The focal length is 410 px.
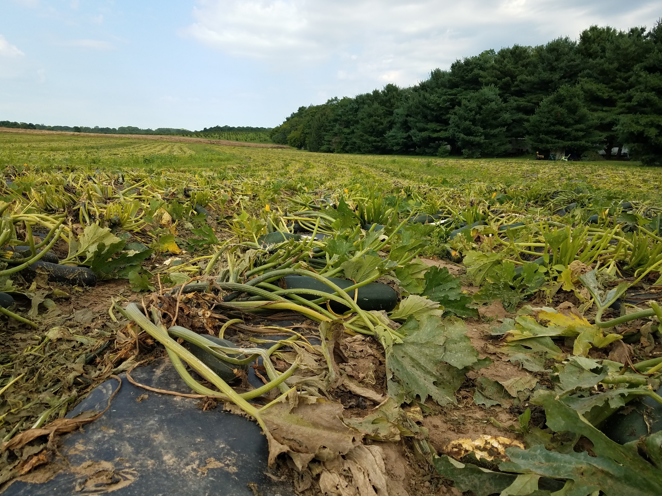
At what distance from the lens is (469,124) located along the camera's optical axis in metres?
26.2

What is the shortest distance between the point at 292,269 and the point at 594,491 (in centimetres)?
124

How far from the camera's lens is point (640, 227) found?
2.26 m

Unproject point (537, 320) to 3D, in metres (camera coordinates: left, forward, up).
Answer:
(-1.03, 2.03, -0.36)

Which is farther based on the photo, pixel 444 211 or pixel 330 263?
pixel 444 211

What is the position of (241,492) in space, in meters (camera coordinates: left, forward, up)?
(0.19, 0.88, -0.52)

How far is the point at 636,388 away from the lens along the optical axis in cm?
110

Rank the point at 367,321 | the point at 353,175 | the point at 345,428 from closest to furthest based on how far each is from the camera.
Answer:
the point at 345,428 < the point at 367,321 < the point at 353,175

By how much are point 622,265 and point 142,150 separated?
72.3 ft

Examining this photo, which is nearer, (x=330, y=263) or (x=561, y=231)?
(x=330, y=263)

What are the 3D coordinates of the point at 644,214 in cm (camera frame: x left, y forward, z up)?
(-273, 352, 30)

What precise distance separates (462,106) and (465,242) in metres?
26.2

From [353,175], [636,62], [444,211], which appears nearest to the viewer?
[444,211]

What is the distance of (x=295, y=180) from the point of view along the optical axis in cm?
738

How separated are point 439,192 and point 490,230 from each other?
2.39 metres

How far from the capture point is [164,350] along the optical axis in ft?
4.44

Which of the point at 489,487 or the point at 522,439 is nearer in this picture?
the point at 489,487

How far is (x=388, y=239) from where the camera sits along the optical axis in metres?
2.27

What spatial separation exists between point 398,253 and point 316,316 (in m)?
0.69

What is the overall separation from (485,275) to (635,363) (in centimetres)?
117

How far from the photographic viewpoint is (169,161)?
1282 cm

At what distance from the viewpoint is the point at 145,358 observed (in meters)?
1.31

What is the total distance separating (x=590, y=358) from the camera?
4.74 ft
